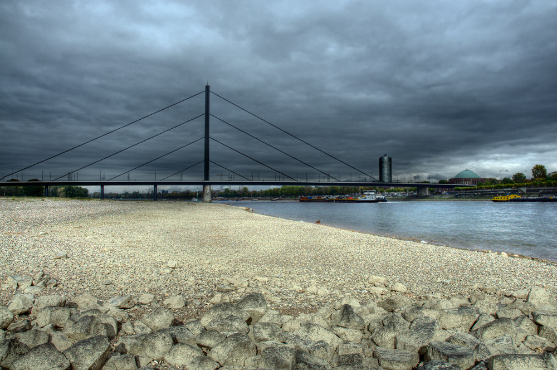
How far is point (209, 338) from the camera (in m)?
2.914
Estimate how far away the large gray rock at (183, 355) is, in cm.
268.2
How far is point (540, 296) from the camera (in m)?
3.958
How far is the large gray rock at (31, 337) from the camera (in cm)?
281.1
